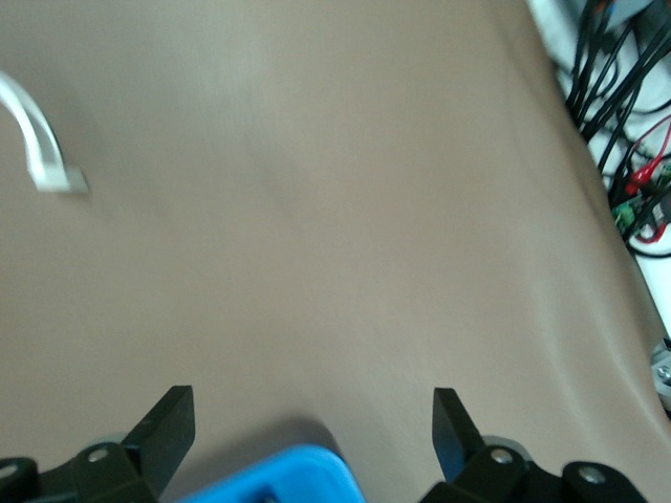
Query: Is the white curved clip sitting left or right of the fingertips?
Result: left
Query: Tool tip moves 67 mm along its heading. Still short of the white curved clip afterwards?
Result: yes
Query: Vertically, in the tool's frame, how far is it from the tool tip's line to the white curved clip?
Result: up by 113 mm
